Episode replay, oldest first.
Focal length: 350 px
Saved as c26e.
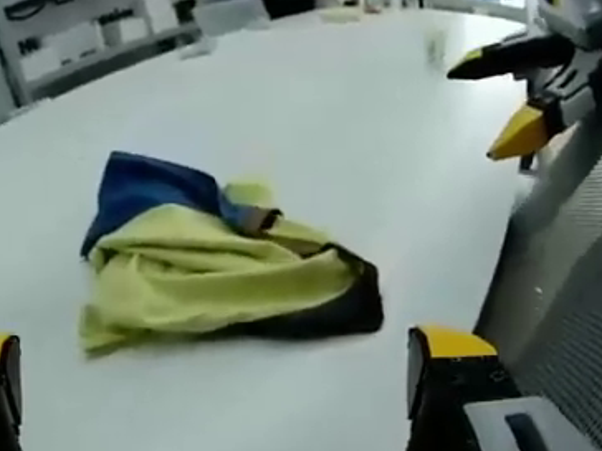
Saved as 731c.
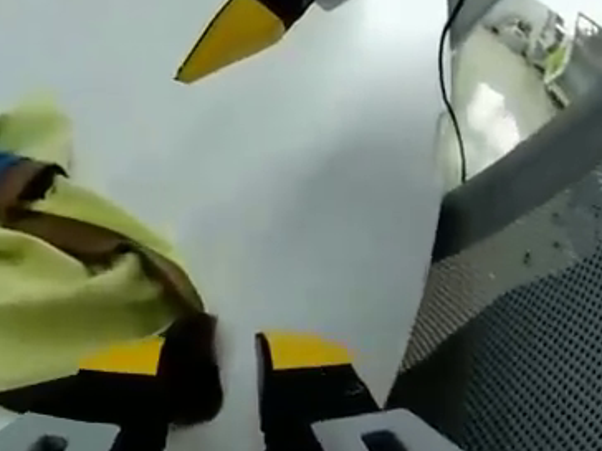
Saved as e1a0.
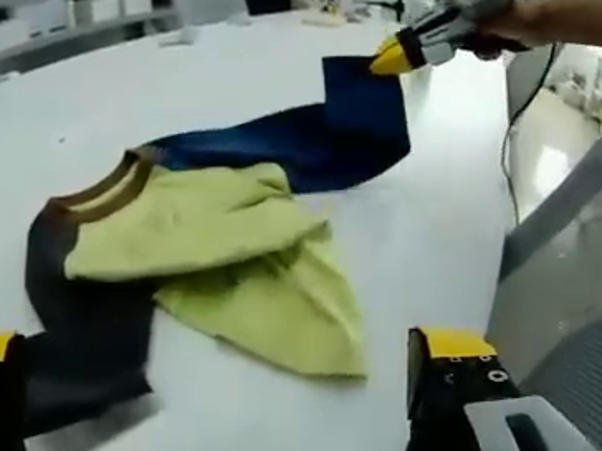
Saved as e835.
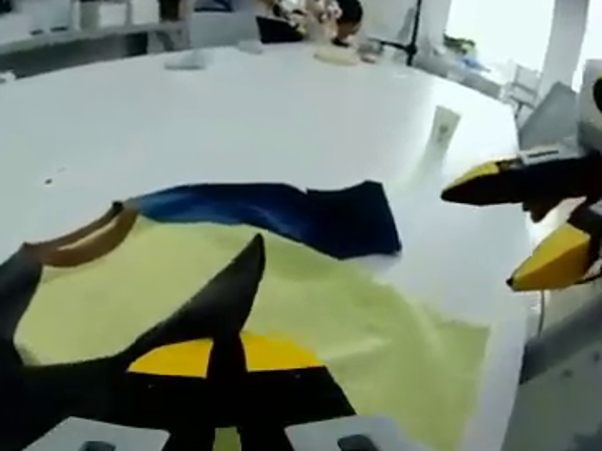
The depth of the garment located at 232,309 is 0.13 meters.
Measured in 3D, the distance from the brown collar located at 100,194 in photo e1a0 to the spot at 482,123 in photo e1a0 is 0.69 meters.
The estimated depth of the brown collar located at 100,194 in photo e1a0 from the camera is 0.34 meters.
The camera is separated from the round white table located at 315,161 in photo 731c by 0.23 meters.
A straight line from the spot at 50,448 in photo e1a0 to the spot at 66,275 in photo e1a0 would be 0.14 meters long.
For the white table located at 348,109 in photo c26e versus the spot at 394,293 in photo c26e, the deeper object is the white table located at 348,109 in photo c26e.
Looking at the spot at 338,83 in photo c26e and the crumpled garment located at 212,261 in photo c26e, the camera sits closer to the crumpled garment located at 212,261 in photo c26e.
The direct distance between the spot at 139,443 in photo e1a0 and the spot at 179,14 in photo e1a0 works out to 1.49 meters.
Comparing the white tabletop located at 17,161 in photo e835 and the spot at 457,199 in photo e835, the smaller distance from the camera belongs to the spot at 457,199 in photo e835.
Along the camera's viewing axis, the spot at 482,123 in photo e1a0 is 0.63 meters out.
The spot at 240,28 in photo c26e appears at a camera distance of 1.40 meters.
